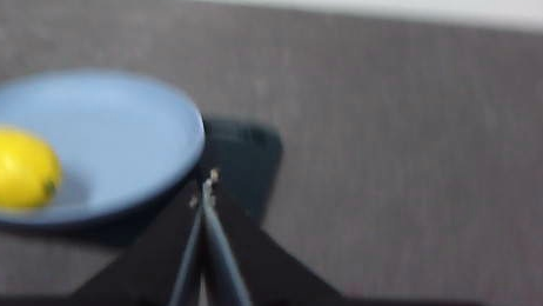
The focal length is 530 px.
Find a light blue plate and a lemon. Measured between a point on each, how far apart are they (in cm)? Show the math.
Light blue plate: at (125, 132), depth ~ 43.5 cm
Lemon: at (4, 167), depth ~ 32.1 cm
Offset across the image ~ 5.7 cm
Depth offset = 43.5 - 32.1 = 11.4 cm
Distance = sqrt(offset across the image**2 + depth offset**2) = sqrt(5.7**2 + 11.4**2) = 12.7 cm
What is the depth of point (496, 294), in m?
0.309
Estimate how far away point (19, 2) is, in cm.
75.5
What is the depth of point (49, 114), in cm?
45.5
